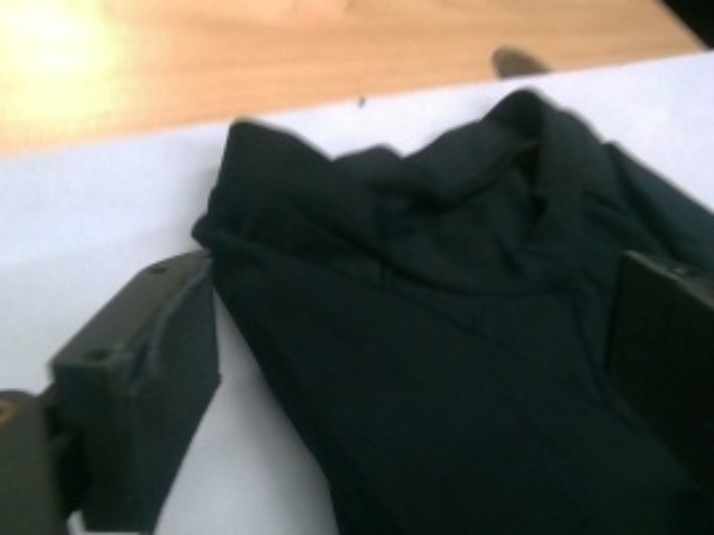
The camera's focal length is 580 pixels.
Question: Okay, the spot at pixel [480, 123] versus the spot at pixel [275, 177]: which one's closer to the camera?
Answer: The spot at pixel [275, 177].

Question: Could you figure out which of the spot at pixel [27, 203] and the spot at pixel [552, 531] is farther away?
Answer: The spot at pixel [27, 203].

Question: Can you tell how far the shoulder @ [275, 224] is from the camera? Measure in mm.
Answer: 154 mm.

Question: Tell me if the spot at pixel [520, 230] is beyond 300 mm from the camera. (yes/no)
Answer: No.

Question: What is the depth value of the spot at pixel [515, 219]? Measure in mm.
Answer: 211 mm.

